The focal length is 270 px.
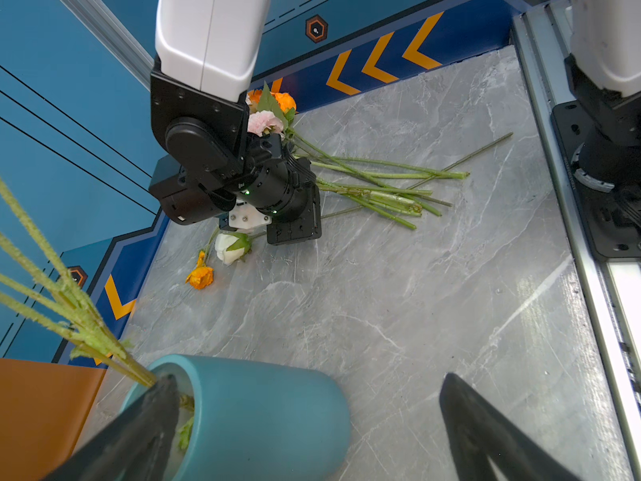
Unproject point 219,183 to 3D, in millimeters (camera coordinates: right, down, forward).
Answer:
(-88, -46, 230)

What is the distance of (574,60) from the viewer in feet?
0.754

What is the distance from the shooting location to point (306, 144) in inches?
21.24

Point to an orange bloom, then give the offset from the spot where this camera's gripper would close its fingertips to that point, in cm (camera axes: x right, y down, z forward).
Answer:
(200, 277), offset (-20.8, 1.1, 37.2)

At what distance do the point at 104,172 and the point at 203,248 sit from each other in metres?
0.267

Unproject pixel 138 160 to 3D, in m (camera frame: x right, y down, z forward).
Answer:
(-0.429, -0.175, 0.614)

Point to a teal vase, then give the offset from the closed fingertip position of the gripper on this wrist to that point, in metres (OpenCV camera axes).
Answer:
(260, 412), offset (-0.035, 0.056, 0.082)

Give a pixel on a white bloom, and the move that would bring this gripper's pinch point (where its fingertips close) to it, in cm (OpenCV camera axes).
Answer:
(228, 245), offset (-14.9, -4.1, 35.0)

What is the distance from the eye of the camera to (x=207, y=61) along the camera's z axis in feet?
0.520

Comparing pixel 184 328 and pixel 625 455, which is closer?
pixel 625 455

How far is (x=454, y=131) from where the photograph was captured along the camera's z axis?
1.348 feet

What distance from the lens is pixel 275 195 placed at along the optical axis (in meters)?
0.275

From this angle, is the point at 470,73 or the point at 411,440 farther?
the point at 470,73

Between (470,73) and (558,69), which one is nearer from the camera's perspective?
(558,69)

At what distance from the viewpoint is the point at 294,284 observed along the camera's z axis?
1.354 ft

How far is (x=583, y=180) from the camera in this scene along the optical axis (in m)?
0.301

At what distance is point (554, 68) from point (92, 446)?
1.872 feet

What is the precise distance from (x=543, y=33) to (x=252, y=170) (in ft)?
1.647

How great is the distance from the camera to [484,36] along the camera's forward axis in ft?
1.598

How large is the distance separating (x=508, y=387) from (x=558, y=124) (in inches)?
11.76
